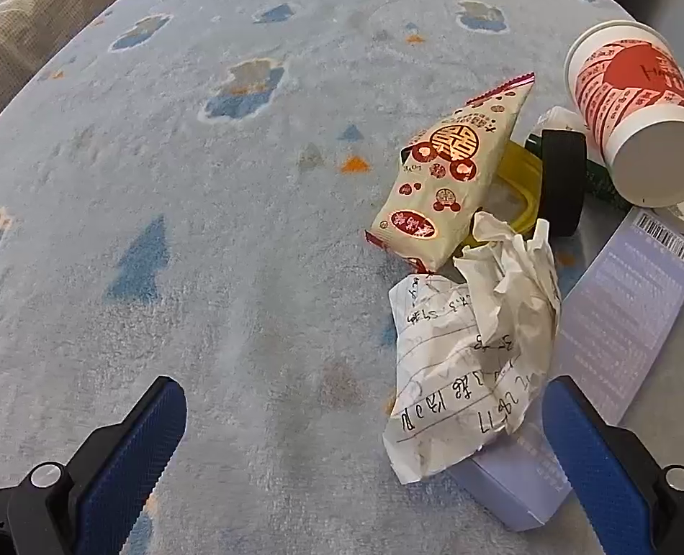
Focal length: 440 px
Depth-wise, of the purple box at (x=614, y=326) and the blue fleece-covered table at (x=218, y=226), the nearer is the purple box.
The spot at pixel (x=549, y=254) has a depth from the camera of thirteen centimetres.
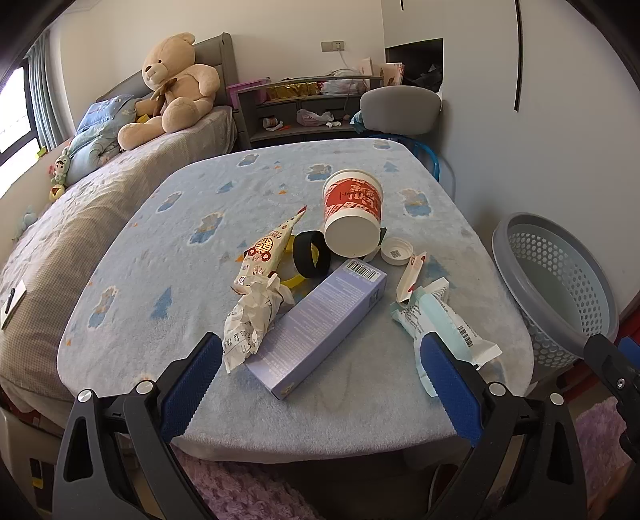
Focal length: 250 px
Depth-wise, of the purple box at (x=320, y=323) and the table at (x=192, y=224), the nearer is the purple box.
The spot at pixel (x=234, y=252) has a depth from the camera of thirty-two centimetres.
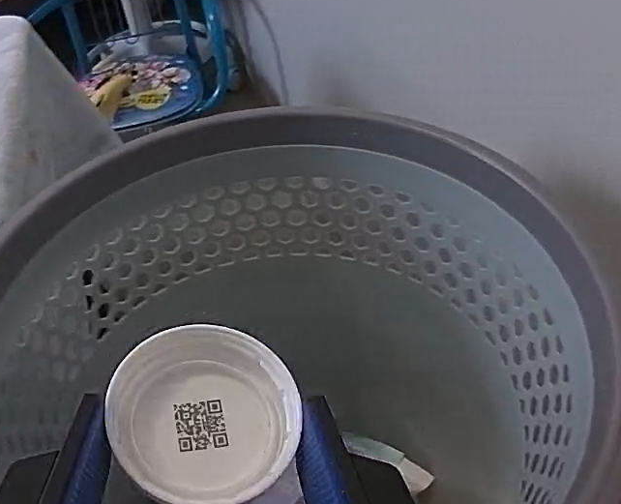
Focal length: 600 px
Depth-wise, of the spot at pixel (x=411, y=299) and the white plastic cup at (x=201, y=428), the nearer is the white plastic cup at (x=201, y=428).
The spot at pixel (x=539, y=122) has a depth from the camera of thirty-four centimetres.
